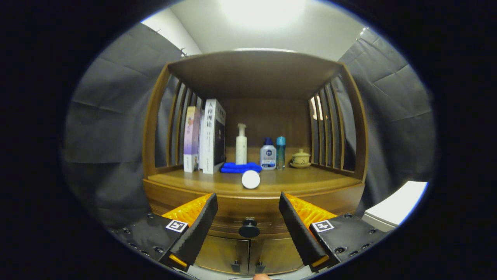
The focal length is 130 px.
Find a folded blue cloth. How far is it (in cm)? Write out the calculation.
Pixel: (240, 167)
Edges: (220, 168), (262, 168)
Span in pixels = 262 - 220 = 42 px
Actual span ≈ 14.0 cm
Depth = focal length × actual span / span in pixels = 130 × 14.0 / 42 = 43.3 cm
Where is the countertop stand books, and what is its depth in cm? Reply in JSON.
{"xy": [207, 136], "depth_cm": 38.2}
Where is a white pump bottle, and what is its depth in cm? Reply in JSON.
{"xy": [241, 144], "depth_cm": 48.3}
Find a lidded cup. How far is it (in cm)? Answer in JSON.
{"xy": [301, 158], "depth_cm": 48.1}
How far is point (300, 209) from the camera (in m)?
0.103
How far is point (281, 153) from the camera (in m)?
0.486
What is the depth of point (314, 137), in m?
0.543
